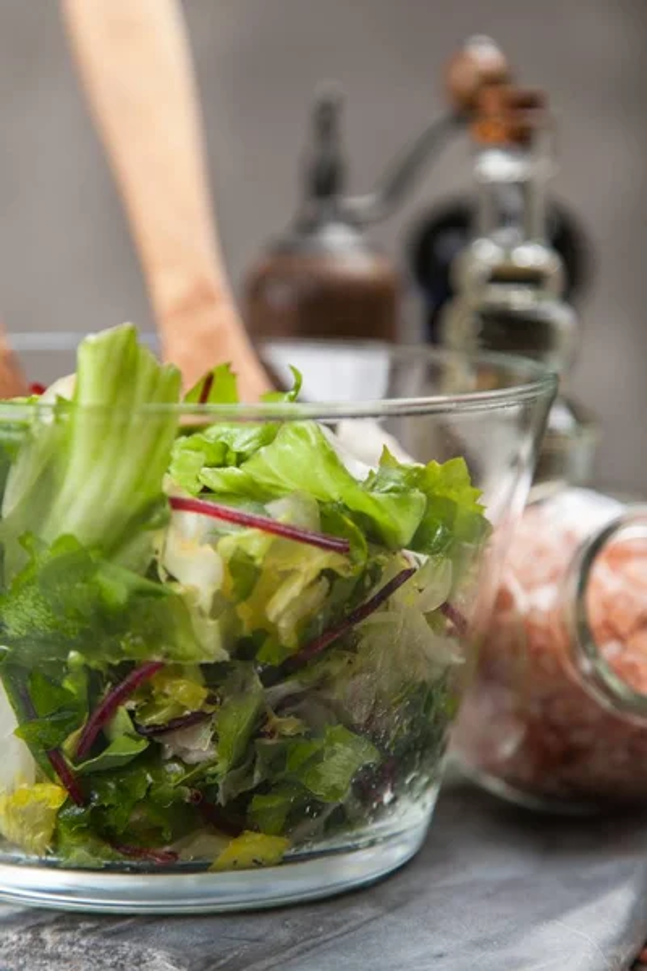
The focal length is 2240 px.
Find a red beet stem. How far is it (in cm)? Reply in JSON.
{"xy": [261, 523], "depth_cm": 65.3}
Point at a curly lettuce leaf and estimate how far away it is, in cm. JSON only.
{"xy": [321, 483], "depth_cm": 66.2}
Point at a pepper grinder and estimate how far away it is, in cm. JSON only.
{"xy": [322, 259], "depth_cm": 118.2}
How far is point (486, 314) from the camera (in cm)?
95.5
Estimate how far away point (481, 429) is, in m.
0.724
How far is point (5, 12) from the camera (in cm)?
151.7
